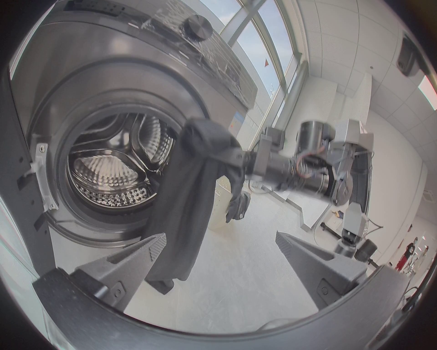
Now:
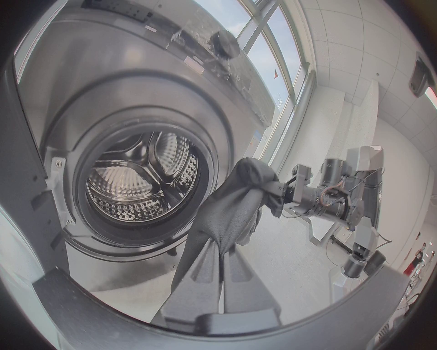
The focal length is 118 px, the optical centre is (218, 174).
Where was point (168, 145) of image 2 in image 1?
[153, 133]
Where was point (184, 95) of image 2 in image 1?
[156, 77]
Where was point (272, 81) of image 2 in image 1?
[262, 70]
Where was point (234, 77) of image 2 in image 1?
[207, 58]
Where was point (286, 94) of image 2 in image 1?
[277, 83]
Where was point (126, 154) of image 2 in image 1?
[110, 142]
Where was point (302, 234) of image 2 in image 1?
[293, 221]
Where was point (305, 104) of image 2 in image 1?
[297, 93]
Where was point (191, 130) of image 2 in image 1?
[164, 111]
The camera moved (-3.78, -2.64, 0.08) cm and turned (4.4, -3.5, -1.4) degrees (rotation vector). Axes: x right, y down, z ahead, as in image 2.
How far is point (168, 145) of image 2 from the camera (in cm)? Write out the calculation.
In image 1: (153, 133)
Lens distortion: too large to triangulate
Estimated depth ≈ 50.5 cm
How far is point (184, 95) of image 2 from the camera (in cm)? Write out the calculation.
In image 1: (156, 77)
Lens distortion: too large to triangulate
Estimated depth ≈ 17.6 cm
